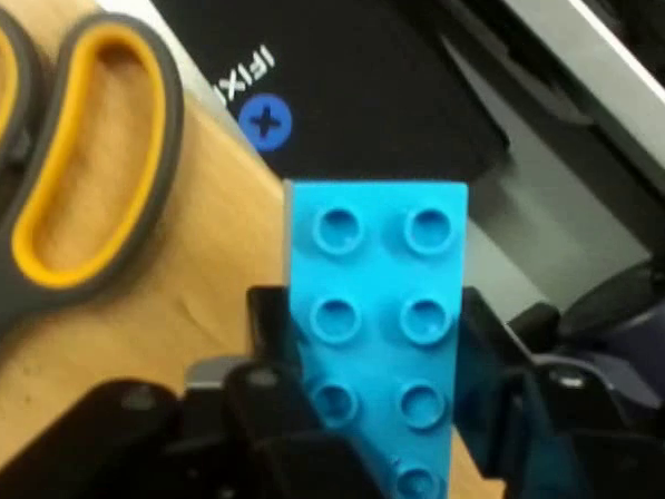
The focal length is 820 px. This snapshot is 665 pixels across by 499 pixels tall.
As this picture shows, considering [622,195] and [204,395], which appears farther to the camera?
[622,195]

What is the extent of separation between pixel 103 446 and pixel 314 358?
60 millimetres

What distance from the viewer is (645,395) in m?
0.353

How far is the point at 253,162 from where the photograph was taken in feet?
0.676

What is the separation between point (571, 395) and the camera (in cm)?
12.8

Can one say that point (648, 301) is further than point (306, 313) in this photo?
Yes

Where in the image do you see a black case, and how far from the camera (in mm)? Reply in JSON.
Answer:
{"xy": [353, 81], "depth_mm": 355}

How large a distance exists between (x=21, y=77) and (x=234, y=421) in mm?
114

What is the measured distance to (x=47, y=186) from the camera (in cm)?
18.9

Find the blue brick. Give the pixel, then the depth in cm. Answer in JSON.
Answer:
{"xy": [379, 270], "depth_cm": 15.8}

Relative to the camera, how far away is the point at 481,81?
375 millimetres

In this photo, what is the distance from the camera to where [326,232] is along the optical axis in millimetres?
157

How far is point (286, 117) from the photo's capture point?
0.353 m

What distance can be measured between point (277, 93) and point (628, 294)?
0.171m

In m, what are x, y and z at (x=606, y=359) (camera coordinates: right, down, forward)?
(0.113, 0.046, 0.357)

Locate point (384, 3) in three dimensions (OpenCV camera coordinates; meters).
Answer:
(0.021, -0.102, 0.356)

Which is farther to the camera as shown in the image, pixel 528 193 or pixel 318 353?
pixel 528 193

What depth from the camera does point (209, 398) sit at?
0.125m

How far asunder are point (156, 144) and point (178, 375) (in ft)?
0.194
